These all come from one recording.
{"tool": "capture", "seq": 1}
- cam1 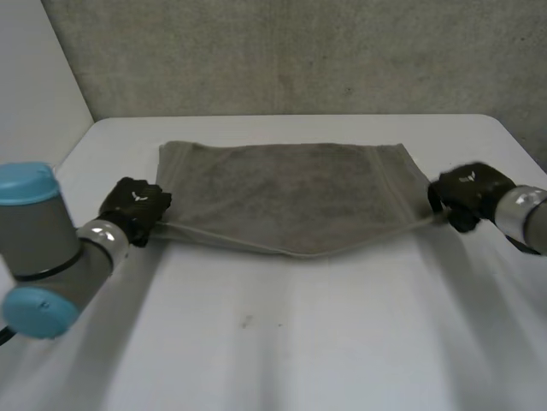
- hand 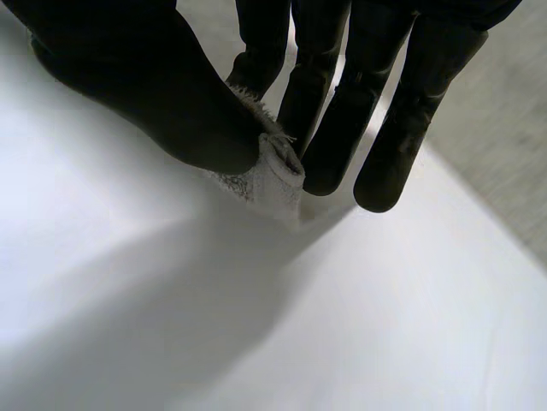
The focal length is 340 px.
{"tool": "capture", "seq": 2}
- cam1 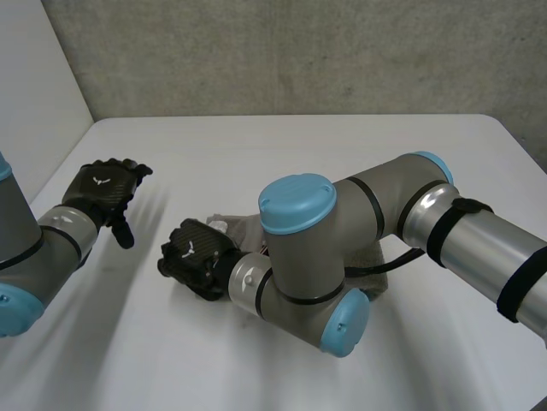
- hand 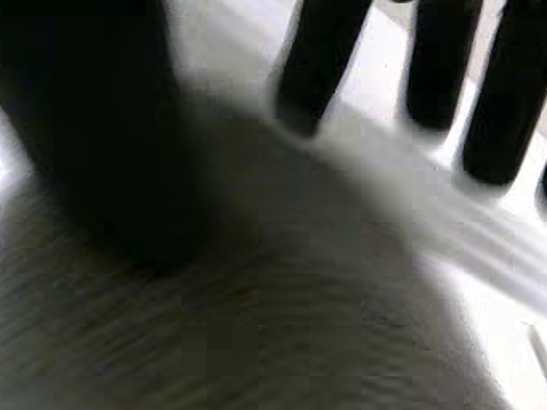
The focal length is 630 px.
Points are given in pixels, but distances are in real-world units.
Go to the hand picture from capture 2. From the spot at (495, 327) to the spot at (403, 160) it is 0.117 metres.
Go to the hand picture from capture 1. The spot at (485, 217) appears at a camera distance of 0.497 metres.
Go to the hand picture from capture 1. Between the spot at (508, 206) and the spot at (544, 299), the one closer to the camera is the spot at (544, 299).
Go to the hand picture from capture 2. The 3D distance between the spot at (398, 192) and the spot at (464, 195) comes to 0.075 metres.
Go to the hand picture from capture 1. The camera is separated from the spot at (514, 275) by 0.445 metres.
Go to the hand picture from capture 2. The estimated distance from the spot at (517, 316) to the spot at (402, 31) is 0.310 metres.
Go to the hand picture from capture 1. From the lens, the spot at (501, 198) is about 0.556 metres away.
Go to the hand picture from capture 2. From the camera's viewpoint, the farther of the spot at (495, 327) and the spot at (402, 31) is the spot at (402, 31).
